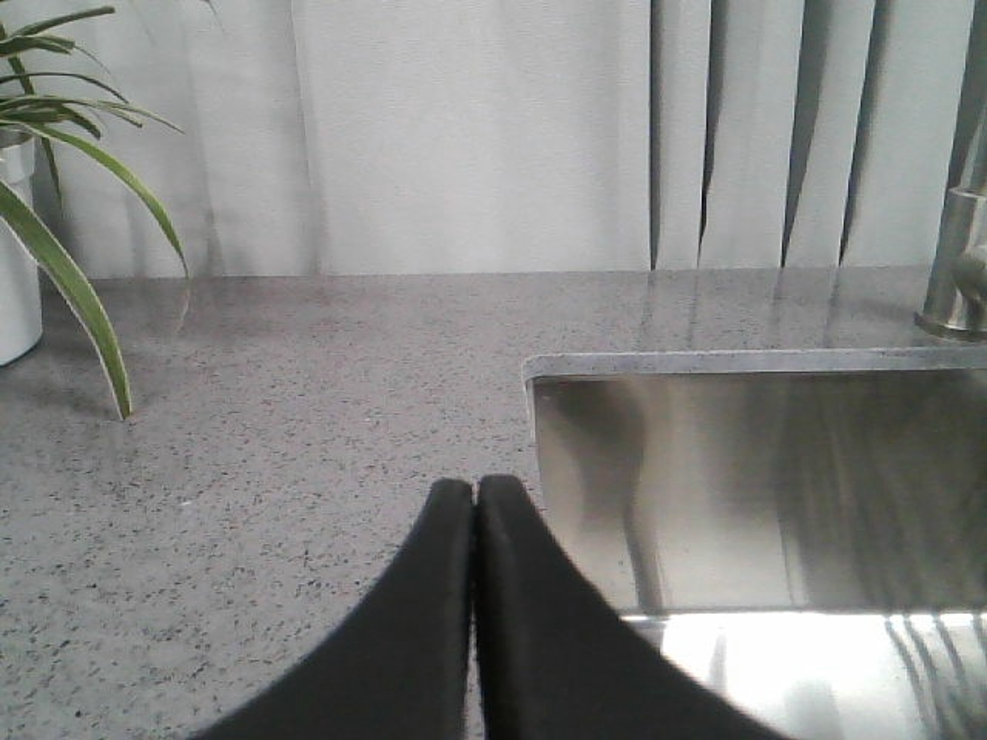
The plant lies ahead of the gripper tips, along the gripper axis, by 14.4 inches.
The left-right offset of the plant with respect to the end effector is 9.9 inches left.
